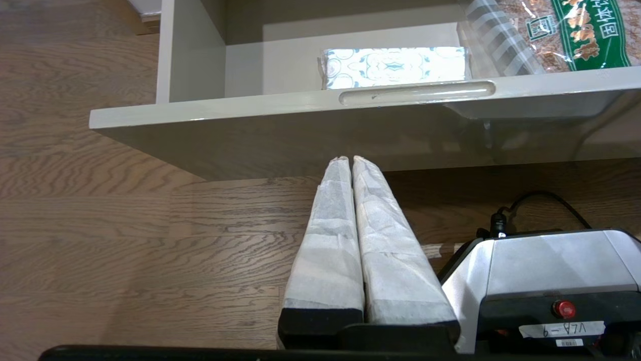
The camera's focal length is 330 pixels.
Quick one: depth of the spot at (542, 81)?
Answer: Around 25.8 cm.
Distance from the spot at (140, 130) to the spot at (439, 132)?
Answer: Around 28.2 cm.
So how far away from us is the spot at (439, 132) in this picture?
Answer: Around 32.6 cm.
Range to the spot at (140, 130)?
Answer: Around 29.8 cm.
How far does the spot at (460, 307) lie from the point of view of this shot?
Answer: Around 55.4 cm.
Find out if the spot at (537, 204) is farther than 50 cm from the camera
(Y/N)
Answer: Y.
